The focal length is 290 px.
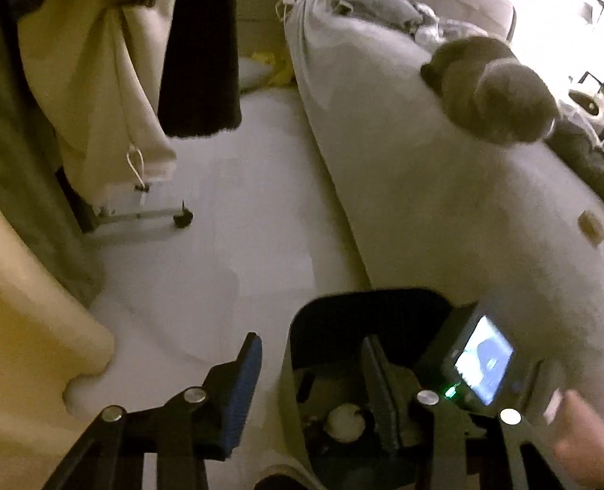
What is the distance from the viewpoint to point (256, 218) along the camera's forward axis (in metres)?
0.727

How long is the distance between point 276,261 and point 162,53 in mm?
492

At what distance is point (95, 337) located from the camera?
15.47 inches

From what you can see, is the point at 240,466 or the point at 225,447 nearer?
the point at 225,447

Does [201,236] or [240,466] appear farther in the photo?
[201,236]

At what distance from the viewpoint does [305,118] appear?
1082 mm

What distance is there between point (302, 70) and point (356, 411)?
3.663 feet

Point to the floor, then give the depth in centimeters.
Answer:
(228,220), 71.1 centimeters

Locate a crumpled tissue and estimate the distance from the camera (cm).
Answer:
(345, 422), 44.2 cm

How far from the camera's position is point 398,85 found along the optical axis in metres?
0.487

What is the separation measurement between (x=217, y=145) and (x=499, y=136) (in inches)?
31.92

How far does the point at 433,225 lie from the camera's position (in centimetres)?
38.6

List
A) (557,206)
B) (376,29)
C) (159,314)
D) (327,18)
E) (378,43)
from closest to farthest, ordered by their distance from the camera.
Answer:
(557,206) → (159,314) → (378,43) → (376,29) → (327,18)

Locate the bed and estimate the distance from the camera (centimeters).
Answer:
(455,220), 34.7 centimeters

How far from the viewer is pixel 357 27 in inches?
28.23

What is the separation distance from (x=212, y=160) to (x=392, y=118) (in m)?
0.564

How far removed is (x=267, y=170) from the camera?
848 mm

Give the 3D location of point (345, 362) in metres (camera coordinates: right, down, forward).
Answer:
(0.084, 0.226, 0.522)

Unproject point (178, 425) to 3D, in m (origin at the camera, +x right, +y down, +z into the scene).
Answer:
(-0.032, 0.046, 0.059)

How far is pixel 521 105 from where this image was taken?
9.86 inches
